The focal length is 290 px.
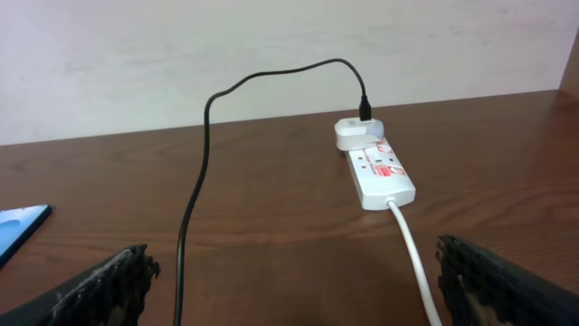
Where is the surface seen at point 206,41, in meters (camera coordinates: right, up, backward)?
(-0.147, 0.222, -0.539)

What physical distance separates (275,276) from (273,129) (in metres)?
0.324

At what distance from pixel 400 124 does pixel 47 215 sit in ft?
1.865

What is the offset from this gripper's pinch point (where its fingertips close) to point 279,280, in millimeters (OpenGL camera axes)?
(-7, -76, -179)

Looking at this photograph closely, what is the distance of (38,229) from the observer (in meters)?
0.379

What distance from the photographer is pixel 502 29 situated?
539 millimetres

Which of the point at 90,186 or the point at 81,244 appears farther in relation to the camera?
the point at 90,186

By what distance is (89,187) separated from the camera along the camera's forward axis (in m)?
0.452

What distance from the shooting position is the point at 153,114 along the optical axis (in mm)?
609

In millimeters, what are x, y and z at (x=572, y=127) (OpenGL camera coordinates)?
(445, 53, -454)

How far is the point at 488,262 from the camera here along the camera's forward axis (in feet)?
0.241

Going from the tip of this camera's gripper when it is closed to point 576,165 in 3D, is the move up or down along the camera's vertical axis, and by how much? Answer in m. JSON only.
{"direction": "up", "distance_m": 0.030}

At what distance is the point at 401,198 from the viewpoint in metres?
0.339

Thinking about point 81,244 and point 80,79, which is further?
point 80,79

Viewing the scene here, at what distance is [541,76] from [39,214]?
2.943ft

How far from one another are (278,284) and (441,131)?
38.5 cm

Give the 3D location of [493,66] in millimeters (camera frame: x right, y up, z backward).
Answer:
(407, 186, -572)

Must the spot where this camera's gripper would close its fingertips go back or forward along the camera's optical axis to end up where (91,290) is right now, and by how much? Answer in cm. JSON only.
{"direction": "back", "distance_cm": 2.4}

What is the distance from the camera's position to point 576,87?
56.1 centimetres

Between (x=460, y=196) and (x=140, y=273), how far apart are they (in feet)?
1.184

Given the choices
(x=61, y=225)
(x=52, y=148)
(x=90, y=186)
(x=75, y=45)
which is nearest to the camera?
(x=61, y=225)

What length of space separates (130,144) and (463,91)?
0.675 metres

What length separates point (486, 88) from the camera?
59.3 cm

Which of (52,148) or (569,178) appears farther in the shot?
(52,148)

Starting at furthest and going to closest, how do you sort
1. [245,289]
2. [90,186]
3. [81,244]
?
[90,186] → [81,244] → [245,289]

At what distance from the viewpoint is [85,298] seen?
6.9 centimetres

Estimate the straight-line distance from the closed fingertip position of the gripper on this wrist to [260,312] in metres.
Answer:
0.182
